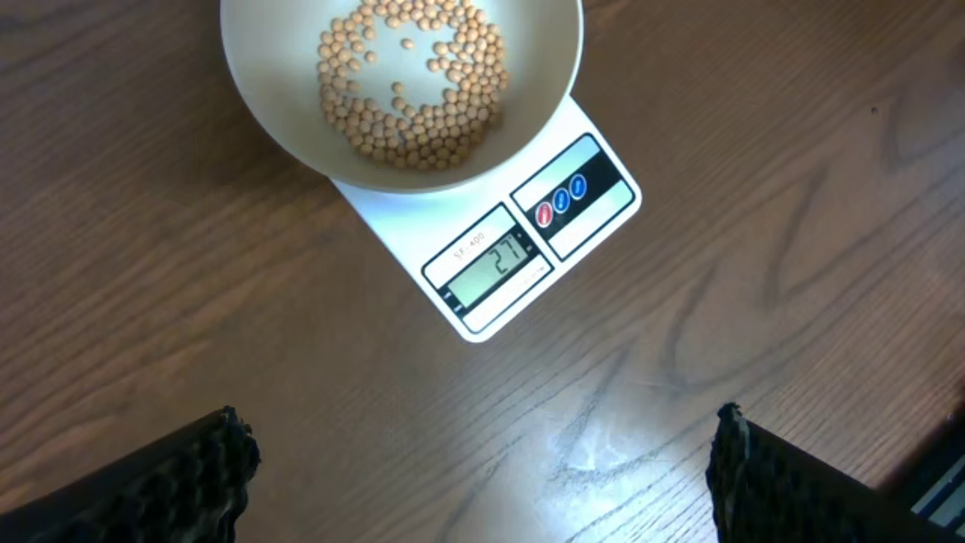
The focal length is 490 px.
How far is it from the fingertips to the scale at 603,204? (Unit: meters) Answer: 0.250 m
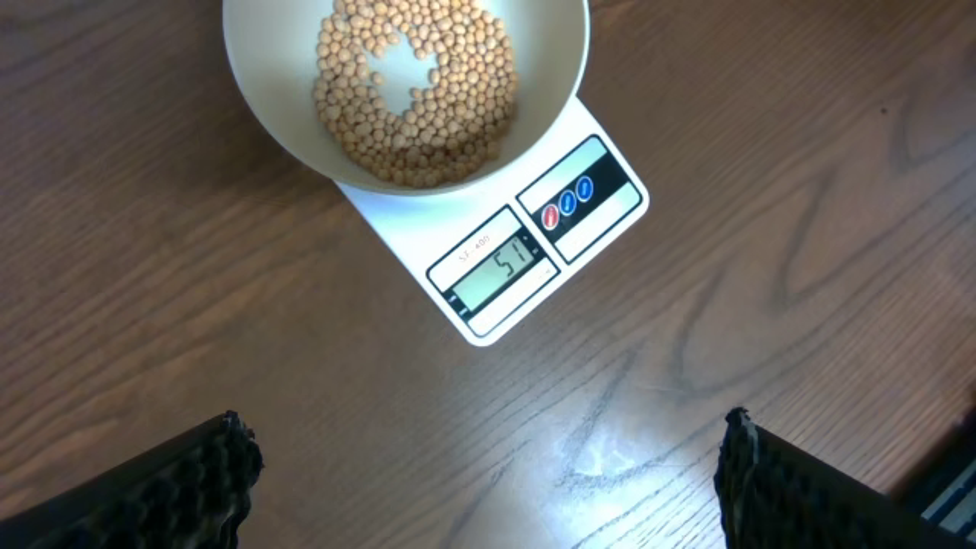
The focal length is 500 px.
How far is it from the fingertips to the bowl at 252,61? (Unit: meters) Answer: 0.221 m
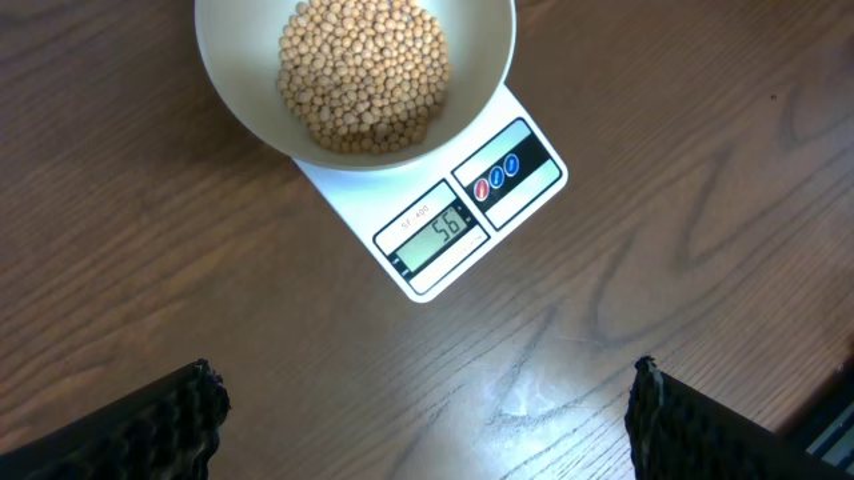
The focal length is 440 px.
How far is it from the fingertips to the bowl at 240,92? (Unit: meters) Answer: 0.211 m
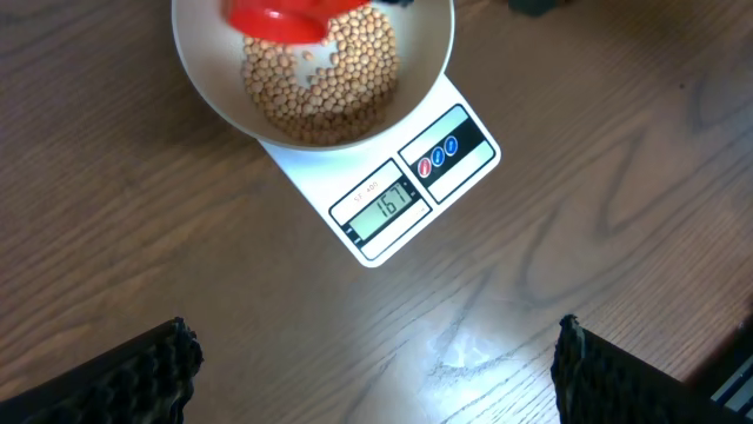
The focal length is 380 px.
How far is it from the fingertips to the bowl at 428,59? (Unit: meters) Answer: 0.210 m
